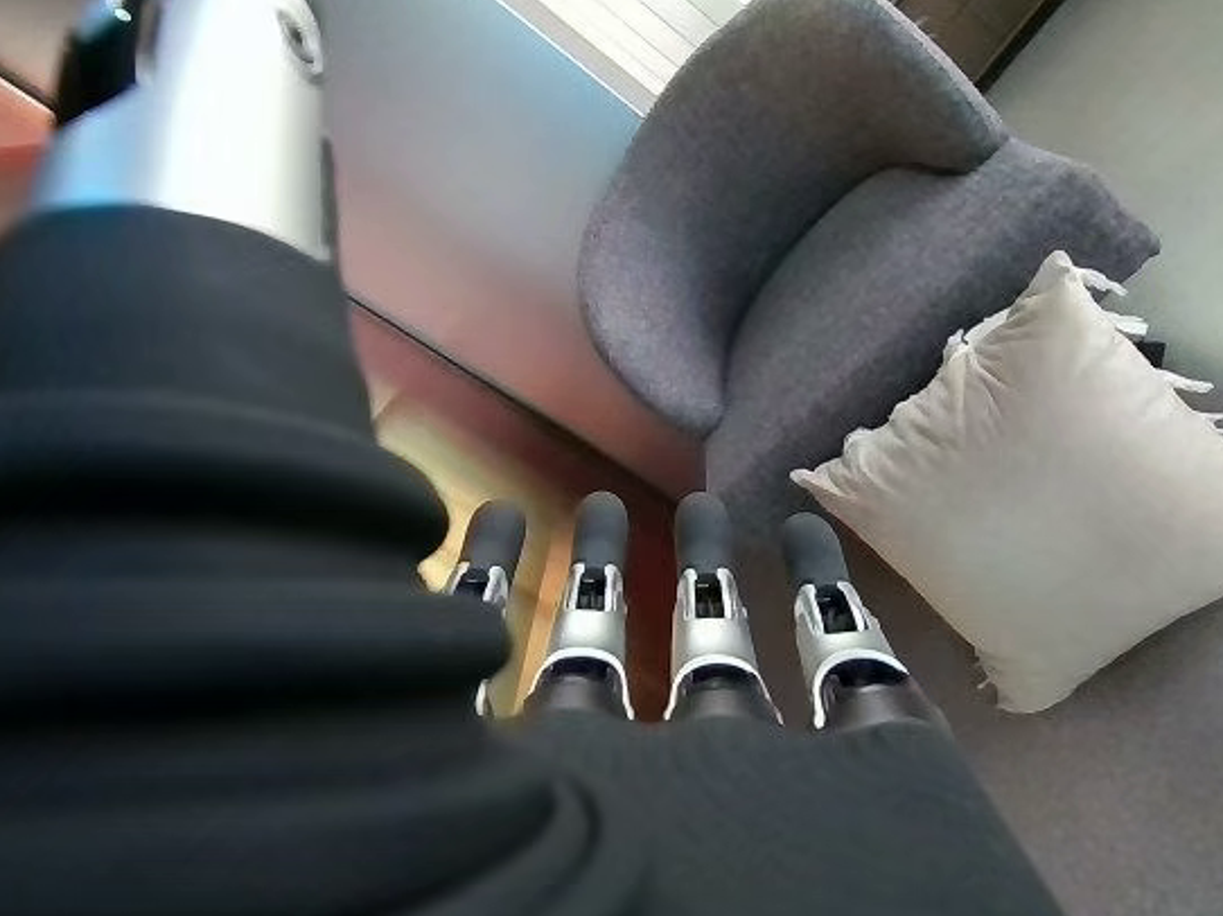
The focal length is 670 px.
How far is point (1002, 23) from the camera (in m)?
1.794
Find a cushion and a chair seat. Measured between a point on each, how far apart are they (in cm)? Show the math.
Cushion: at (1066, 511), depth ≈ 70.2 cm
Chair seat: at (914, 289), depth ≈ 83.7 cm
Offset across the image ≈ 27.8 cm
Depth offset = 83.7 − 70.2 = 13.5 cm
Total distance = √(offset across the image² + depth offset²) = √(27.8² + 13.5²) = 30.9 cm
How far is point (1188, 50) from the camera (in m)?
1.242
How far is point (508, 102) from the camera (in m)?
1.411
